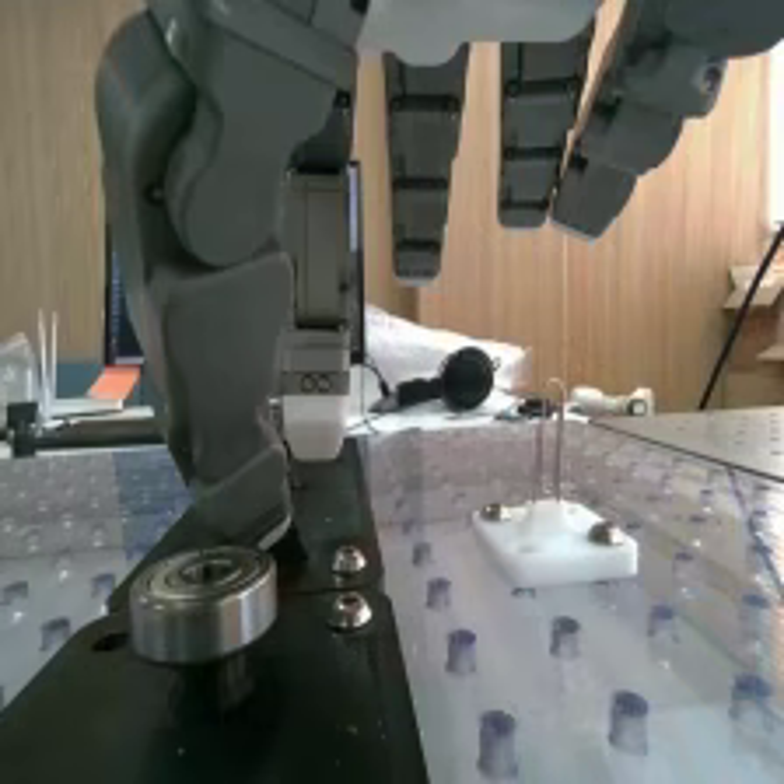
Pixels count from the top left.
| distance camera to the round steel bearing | 7 cm |
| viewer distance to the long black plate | 8 cm |
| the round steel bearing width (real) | 2 cm |
